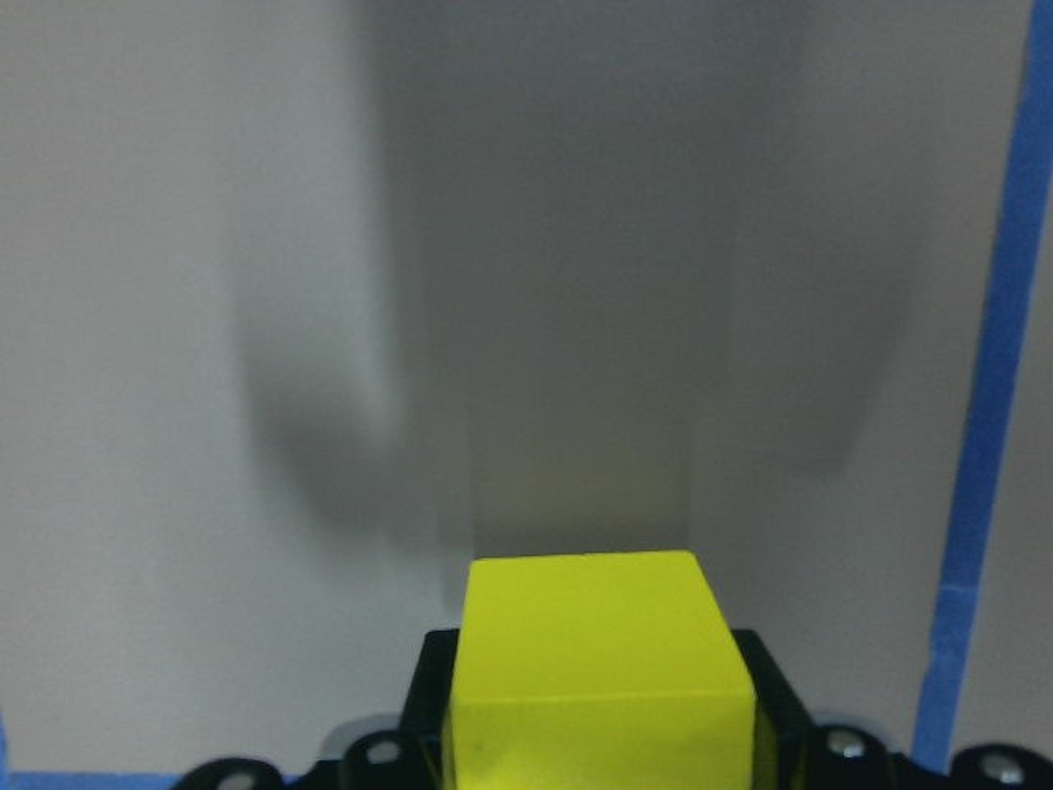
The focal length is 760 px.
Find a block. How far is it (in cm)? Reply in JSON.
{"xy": [601, 678], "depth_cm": 13.1}
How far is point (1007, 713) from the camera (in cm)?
21.2
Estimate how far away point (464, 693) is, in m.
0.13
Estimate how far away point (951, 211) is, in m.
0.18
